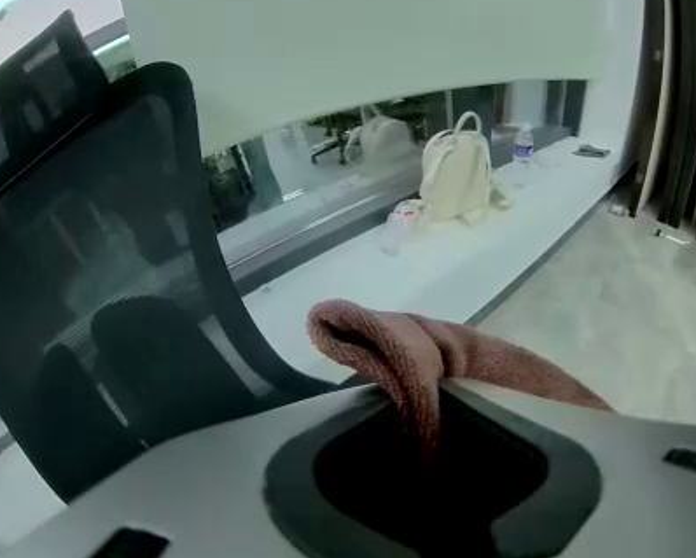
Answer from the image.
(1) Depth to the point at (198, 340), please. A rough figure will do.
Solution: 0.31 m.
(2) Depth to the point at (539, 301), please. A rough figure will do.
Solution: 0.85 m.
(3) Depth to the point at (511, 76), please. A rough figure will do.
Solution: 0.55 m.
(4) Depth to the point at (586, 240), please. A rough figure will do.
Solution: 0.95 m.
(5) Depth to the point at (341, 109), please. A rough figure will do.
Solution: 0.47 m.
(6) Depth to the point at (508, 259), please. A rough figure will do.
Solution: 0.75 m.
